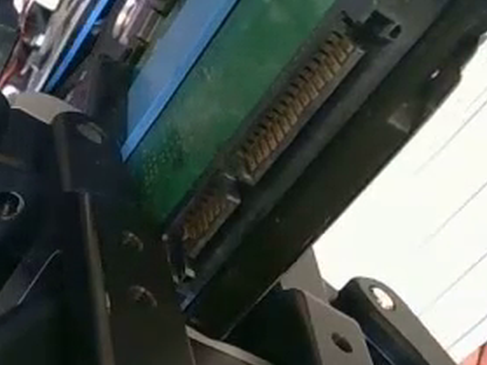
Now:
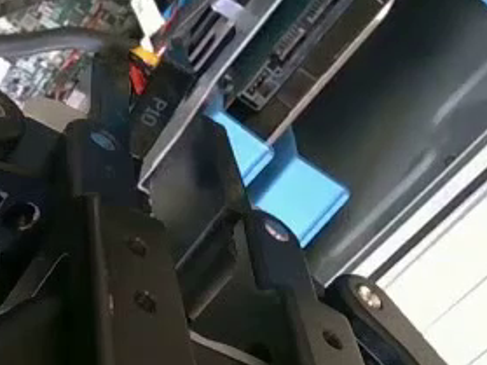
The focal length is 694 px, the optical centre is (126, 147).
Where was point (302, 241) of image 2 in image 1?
hidden
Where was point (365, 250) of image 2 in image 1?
hidden
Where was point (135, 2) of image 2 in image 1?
out of view
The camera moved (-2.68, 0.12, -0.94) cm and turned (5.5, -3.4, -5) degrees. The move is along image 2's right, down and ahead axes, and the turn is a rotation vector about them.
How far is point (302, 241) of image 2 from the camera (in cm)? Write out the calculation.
In image 1: hidden, so can't triangulate
Depth: about 22.0 cm
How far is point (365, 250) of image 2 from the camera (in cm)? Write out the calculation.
In image 1: hidden, so can't triangulate
Depth: about 21.3 cm
